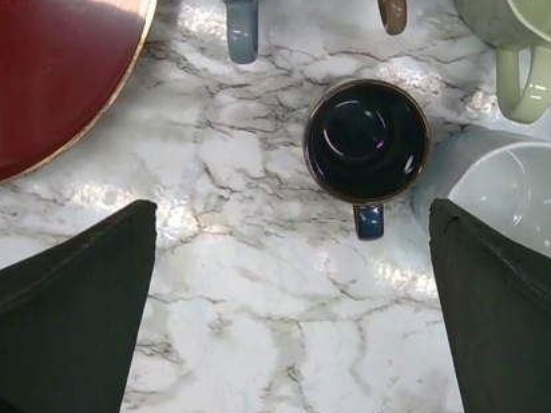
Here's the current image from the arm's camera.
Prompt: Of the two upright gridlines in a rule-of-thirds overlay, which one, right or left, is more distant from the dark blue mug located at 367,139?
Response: left

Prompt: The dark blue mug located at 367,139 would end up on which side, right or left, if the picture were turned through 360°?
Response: right

